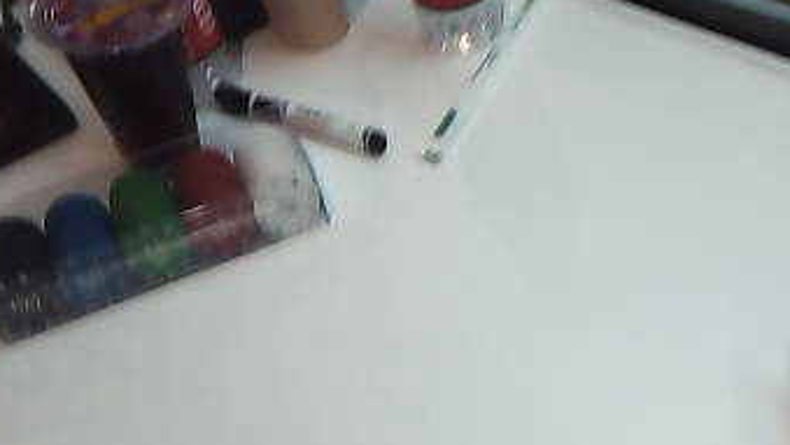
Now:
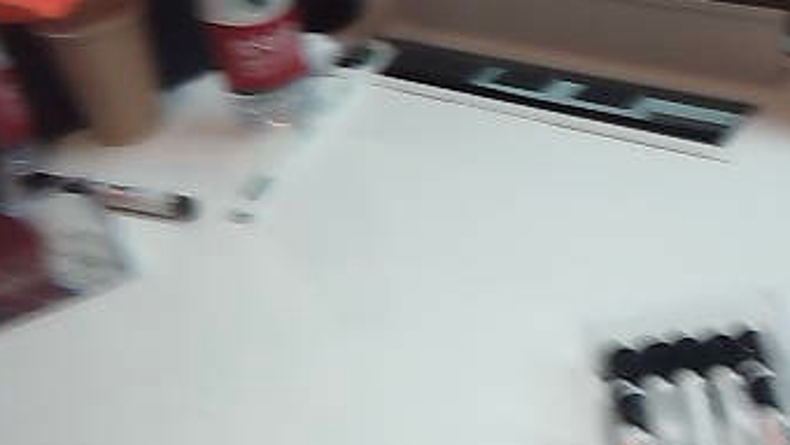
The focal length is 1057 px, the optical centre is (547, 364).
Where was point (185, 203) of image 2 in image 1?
[375, 136]
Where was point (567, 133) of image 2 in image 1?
[773, 78]
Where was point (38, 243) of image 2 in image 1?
[242, 187]
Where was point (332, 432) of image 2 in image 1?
[528, 434]
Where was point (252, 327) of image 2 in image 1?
[446, 297]
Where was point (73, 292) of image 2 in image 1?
[272, 237]
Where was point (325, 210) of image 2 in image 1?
[515, 157]
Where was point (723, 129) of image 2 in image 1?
out of view
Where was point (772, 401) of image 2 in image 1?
out of view
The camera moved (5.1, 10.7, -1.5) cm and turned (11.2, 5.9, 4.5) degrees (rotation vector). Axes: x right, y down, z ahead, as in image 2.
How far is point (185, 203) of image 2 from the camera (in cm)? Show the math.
Match in image 1: (375, 136)
Lens distortion: small
With the camera's turn undone = (375, 136) rotated by (-11.2, -5.9, -4.5) degrees = (256, 362)
Shift in y = 362 - 203 = 159 px
Pixels from centre = 362 - 364 = -2 px
Depth = (focal length × move down - pixels from centre × move ahead) / shift = (1057 × 10.7 - (-2) × (-1.5)) / 159 = (11309.9 - 3) / 159 = 11306.9 / 159 = 71.1 cm
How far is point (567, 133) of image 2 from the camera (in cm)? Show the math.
Match in image 1: (773, 78)
Lens distortion: small
With the camera's turn undone = (773, 78) rotated by (-11.2, -5.9, -4.5) degrees = (641, 282)
Shift in y = 282 - 133 = 149 px
Pixels from centre = 282 - 364 = -82 px
Depth = (focal length × move down - pixels from centre × move ahead) / shift = (1057 × 10.7 - (-82) × (-1.5)) / 149 = (11309.9 - 123) / 149 = 11186.9 / 149 = 75.1 cm
